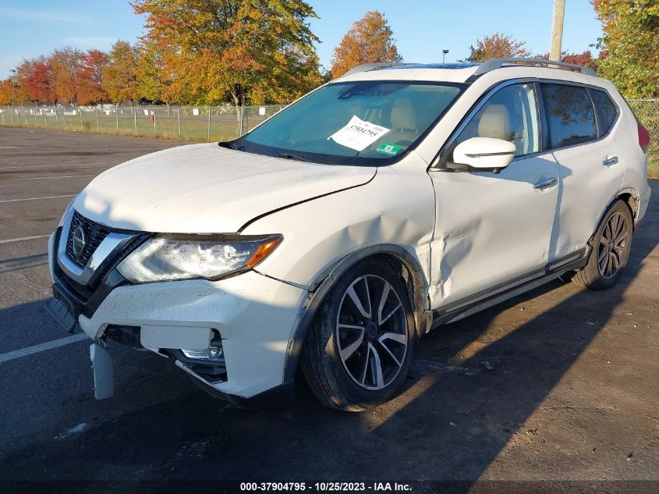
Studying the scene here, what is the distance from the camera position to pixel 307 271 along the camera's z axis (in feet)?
8.29

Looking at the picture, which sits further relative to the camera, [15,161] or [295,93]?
[295,93]

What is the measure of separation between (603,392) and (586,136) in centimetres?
211

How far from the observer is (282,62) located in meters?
29.1

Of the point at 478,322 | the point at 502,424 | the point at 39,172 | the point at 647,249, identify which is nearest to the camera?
the point at 502,424

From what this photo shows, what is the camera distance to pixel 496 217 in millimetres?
3461

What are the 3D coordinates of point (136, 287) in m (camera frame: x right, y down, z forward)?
(-0.83, 0.17, 2.45)

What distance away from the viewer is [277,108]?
26000mm

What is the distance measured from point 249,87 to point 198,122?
3.26 meters

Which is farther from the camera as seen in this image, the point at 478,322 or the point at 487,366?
the point at 478,322

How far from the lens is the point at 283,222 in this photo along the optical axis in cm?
249

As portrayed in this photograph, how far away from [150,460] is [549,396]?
7.17 feet

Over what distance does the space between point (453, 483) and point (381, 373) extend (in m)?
0.71

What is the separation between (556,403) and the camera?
3.18 m

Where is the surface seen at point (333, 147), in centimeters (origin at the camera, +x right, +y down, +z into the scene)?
(2, -59, 342)

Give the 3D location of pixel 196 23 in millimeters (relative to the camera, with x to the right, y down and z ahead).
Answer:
(-6624, -11117, 28297)

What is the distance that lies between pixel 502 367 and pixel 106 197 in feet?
8.35

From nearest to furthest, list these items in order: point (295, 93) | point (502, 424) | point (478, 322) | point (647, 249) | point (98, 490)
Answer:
1. point (98, 490)
2. point (502, 424)
3. point (478, 322)
4. point (647, 249)
5. point (295, 93)

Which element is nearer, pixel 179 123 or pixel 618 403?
pixel 618 403

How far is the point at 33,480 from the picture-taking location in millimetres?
2467

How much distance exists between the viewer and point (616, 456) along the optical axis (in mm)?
2707

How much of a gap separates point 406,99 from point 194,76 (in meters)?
27.8

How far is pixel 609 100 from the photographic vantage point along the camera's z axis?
4941 millimetres
